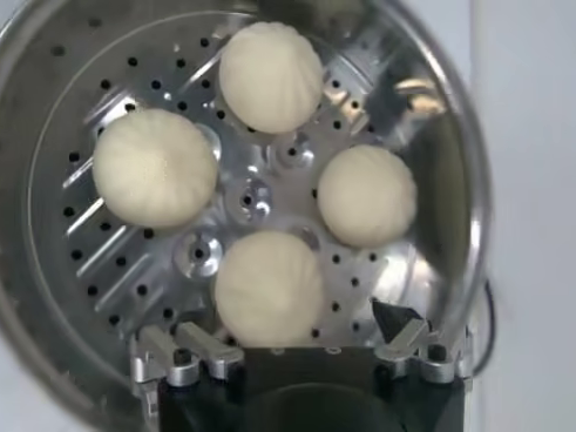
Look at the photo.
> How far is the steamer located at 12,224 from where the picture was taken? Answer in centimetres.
Maybe 21.1 centimetres.
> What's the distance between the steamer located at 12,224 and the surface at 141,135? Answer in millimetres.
About 87 millimetres.
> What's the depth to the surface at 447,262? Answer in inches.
10.5 inches.
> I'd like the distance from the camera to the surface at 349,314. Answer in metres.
Approximately 0.288 metres.
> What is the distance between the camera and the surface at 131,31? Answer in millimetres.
About 260 millimetres.
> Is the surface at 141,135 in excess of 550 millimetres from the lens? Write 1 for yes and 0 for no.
0
